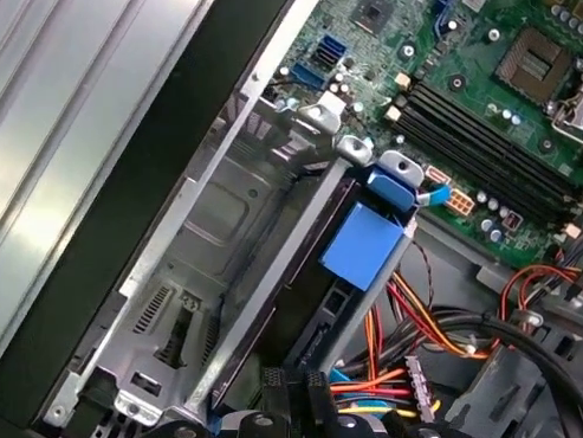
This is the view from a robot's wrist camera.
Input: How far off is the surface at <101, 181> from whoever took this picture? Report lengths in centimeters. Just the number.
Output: 30.9
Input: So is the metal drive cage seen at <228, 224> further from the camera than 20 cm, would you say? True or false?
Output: true
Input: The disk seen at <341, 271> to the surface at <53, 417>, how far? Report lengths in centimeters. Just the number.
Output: 10.9
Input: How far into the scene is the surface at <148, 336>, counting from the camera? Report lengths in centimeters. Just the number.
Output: 21.1
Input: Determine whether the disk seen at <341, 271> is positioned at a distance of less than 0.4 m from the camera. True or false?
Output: true
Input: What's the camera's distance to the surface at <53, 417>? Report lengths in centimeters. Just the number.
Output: 15.2
